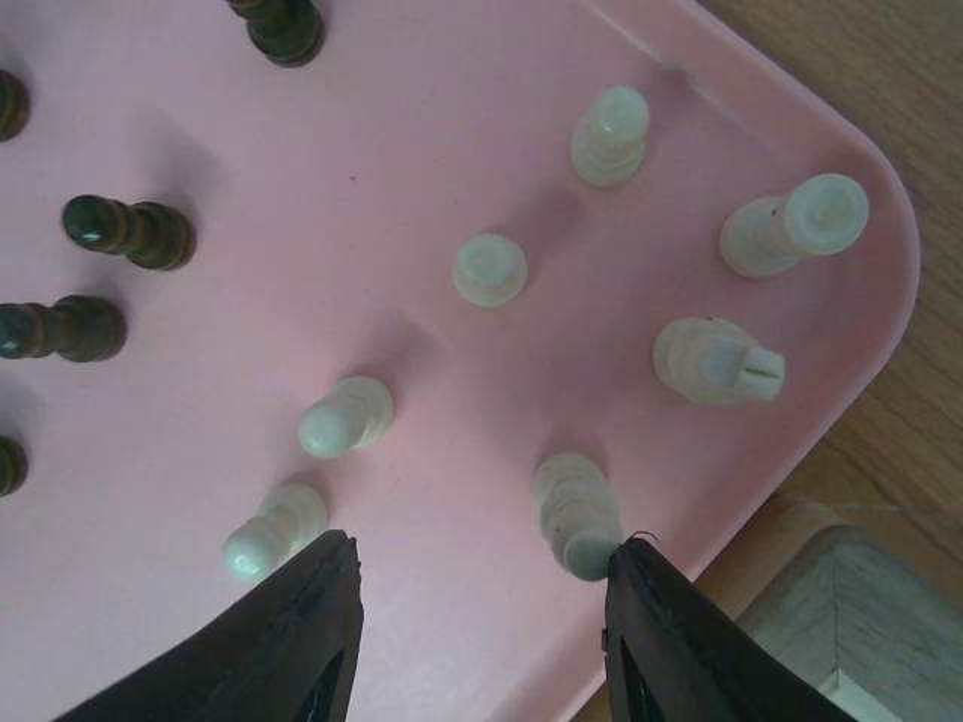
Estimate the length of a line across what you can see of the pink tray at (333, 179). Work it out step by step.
True span ≈ 18.9 cm
Edges: (42, 360), (885, 360)
Apparent span = 885 - 42 = 843 px
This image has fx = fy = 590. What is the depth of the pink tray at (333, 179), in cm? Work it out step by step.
Depth = focal length * true span / apparent span = 590 * 18.9 / 843 = 13.2 cm
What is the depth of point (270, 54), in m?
0.13
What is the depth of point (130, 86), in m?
0.14
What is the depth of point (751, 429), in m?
0.13
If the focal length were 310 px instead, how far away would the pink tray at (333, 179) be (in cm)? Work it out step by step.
Depth = focal length * true span / apparent span = 310 * 18.9 / 843 = 7.0 cm
